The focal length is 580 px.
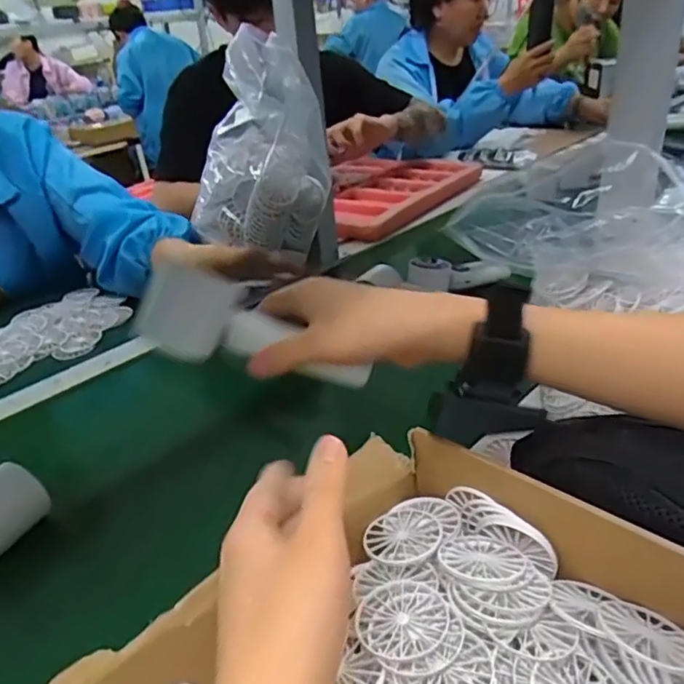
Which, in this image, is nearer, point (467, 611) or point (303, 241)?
point (467, 611)

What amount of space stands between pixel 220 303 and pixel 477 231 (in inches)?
14.48

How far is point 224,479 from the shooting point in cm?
50.4

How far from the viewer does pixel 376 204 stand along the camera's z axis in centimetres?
108.3

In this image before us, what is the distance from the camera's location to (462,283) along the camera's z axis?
0.771 m

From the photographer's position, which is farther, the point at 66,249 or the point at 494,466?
the point at 66,249

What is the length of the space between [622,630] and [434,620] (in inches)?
3.85

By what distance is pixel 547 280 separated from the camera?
59.4cm

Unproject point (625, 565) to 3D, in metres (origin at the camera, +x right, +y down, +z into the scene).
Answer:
(0.158, 0.124, 0.323)

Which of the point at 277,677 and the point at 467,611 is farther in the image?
the point at 467,611

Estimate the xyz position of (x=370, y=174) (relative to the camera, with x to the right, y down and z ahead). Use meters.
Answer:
(0.064, -0.373, 1.292)

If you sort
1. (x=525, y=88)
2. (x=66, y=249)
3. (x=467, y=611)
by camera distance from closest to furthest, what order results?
(x=467, y=611) → (x=66, y=249) → (x=525, y=88)

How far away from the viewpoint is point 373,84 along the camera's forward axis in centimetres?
132.4

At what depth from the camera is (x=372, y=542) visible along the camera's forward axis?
37.6cm

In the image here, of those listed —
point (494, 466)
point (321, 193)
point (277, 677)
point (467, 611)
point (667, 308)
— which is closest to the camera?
point (277, 677)

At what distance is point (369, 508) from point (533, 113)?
5.073 ft

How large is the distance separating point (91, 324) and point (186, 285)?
0.453 meters

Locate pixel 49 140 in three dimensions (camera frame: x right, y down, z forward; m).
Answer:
(-0.425, -0.292, 0.843)

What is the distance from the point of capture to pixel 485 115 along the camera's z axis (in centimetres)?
143.6

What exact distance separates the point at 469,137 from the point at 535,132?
0.337m

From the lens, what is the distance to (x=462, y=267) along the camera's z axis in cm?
76.9

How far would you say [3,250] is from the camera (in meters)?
0.852

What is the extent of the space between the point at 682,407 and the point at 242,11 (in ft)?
3.224
